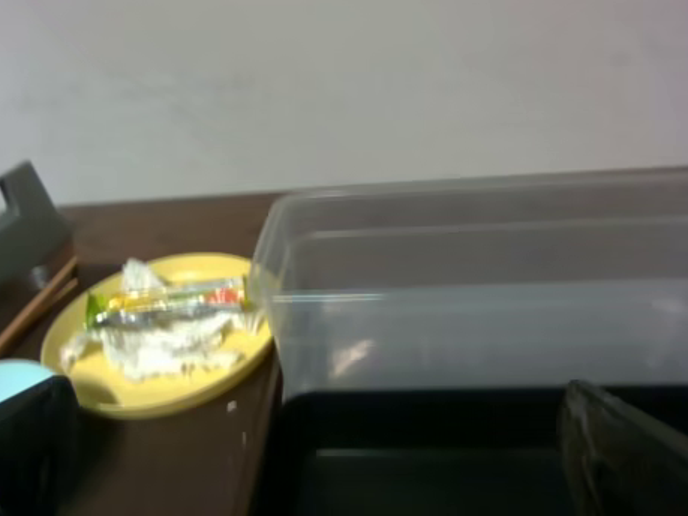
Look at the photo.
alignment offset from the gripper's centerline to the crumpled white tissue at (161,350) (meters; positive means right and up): (-0.113, -0.147)
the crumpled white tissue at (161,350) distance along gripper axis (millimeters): 220
